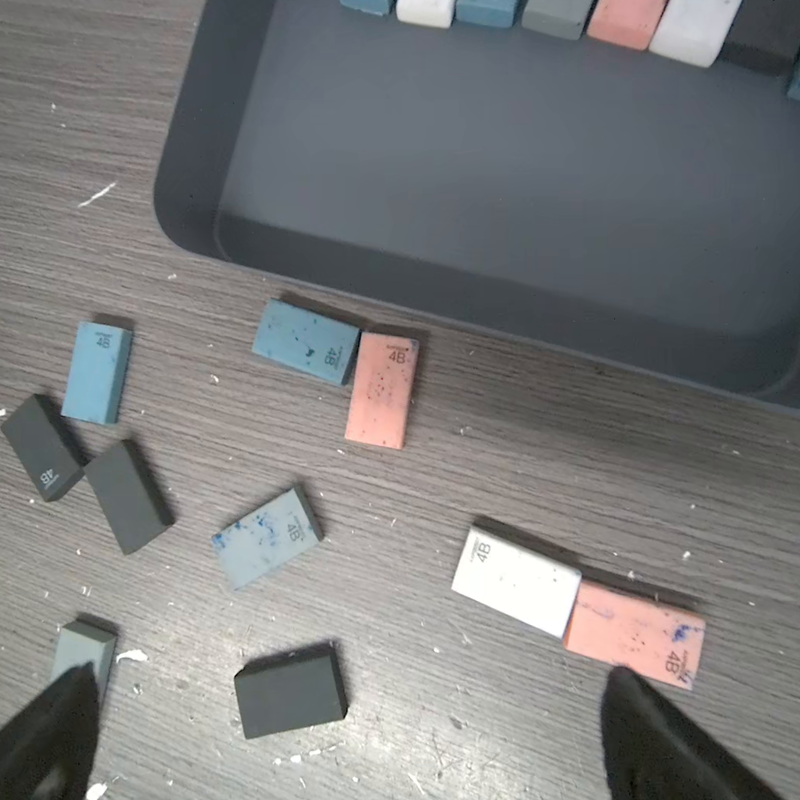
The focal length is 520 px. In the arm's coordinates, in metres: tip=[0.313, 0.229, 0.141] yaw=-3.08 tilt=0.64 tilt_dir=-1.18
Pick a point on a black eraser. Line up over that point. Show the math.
Black eraser: at (288, 690)
Spot straight below the gripper: (437, 565)
Offset right in the picture ≈ -0.062 m
Offset up in the picture ≈ -0.049 m
Picture right, in the arm's axes = (cos(yaw), sin(yaw)) = (cos(-3.08), sin(-3.08)) = (-0.998, -0.062)
Picture up, in the arm's axes = (-sin(yaw), cos(yaw)) = (0.062, -0.998)
Move = offset right × picture right + offset up × picture up = -0.062 × (-0.998, -0.062) + (-0.049) × (0.062, -0.998) = (0.059, 0.053) m
Target = tip + move = (0.313, 0.229) + (0.059, 0.053) = (0.372, 0.282) m
Length of the move = √(0.059² + 0.053²) = 0.079 m
Lined up to begin with (within 0.02 m)? 0.079 ≥ 0.02, so no
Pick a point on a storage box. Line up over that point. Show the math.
Storage box: at (525, 193)
Spot straight below the gripper: (437, 565)
Offset right in the picture ≈ 0.040 m
Offset up in the picture ≈ 0.147 m
Picture right, in the arm's axes = (cos(yaw), sin(yaw)) = (cos(-3.08), sin(-3.08)) = (-0.998, -0.062)
Picture up, in the arm's axes = (-sin(yaw), cos(yaw)) = (0.062, -0.998)
Move = offset right × picture right + offset up × picture up = 0.040 × (-0.998, -0.062) + 0.147 × (0.062, -0.998) = (-0.031, -0.149) m
Target = tip + move = (0.313, 0.229) + (-0.031, -0.149) = (0.282, 0.080) m
Length of the move = √((-0.031)² + (-0.149)²) = 0.152 m
Lined up to begin with (within 0.02 m)? 0.152 ≥ 0.02, so no
